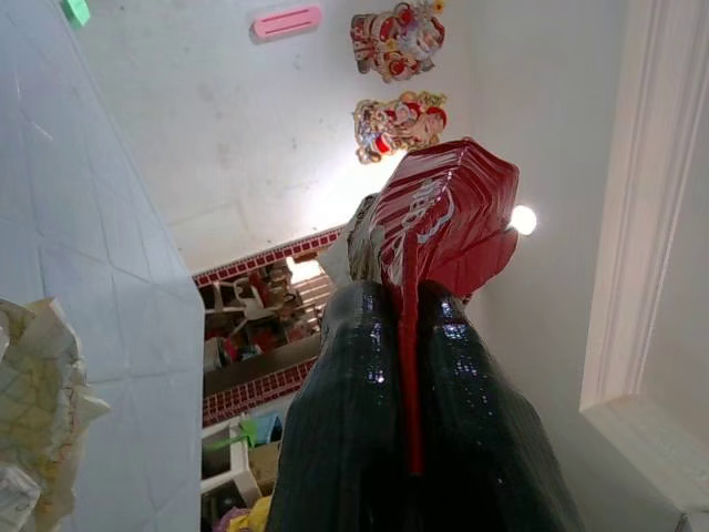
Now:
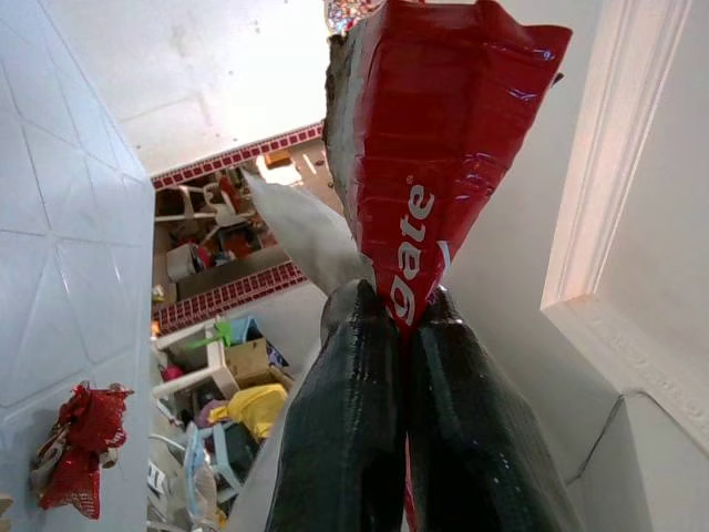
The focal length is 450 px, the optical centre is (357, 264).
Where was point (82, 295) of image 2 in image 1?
[150, 434]
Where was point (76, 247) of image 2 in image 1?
[146, 384]
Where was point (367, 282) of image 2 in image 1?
on the gripper
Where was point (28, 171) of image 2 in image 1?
[114, 317]
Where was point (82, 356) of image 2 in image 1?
[149, 502]
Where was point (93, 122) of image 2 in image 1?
[159, 253]
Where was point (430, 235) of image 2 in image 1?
moved
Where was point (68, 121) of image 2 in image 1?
[142, 258]
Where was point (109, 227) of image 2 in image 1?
[169, 355]
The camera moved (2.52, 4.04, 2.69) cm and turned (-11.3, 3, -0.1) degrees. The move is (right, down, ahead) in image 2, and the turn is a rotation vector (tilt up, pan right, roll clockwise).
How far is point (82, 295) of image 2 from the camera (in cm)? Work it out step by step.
In image 1: (150, 434)
Lens distortion: small
Corrected for the turn = (150, 434) rotated by (11.3, -3, 0.1) degrees = (132, 341)
Disparity in x = 132 − 82 = 50 px
Pixels from centre = 132 − 357 = -225 px
Depth = (focal length × move right − pixels from centre × move ahead) ÷ disparity = (450 × 2.52 − (-225) × 2.69) ÷ 50 = (1134 − (-605.25)) ÷ 50 = 1739.25 ÷ 50 = 34.8 cm
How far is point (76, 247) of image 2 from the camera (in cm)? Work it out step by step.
In image 1: (146, 384)
Lens distortion: small
Corrected for the turn = (146, 384) rotated by (11.3, -3, 0.1) degrees = (124, 294)
Disparity in x = 124 − 76 = 48 px
Pixels from centre = 124 − 357 = -233 px
Depth = (focal length × move right − pixels from centre × move ahead) ÷ disparity = (450 × 2.52 − (-233) × 2.69) ÷ 48 = (1134 − (-626.77)) ÷ 48 = 1760.77 ÷ 48 = 36.7 cm
